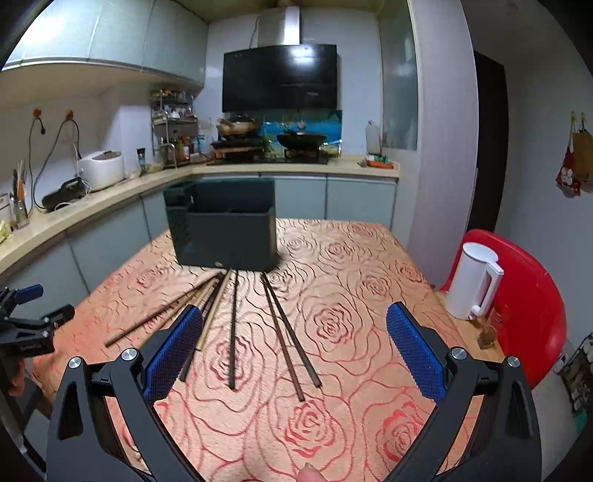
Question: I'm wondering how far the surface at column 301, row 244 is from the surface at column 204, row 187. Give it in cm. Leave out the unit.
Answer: 25.0

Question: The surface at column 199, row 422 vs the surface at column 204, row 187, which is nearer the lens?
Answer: surface at column 199, row 422

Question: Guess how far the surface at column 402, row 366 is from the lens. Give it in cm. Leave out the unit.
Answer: 22.3

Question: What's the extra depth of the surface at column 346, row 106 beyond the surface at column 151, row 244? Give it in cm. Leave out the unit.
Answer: 90.7

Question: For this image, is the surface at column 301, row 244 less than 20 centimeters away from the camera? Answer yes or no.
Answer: no

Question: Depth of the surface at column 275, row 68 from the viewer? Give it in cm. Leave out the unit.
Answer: 126.5

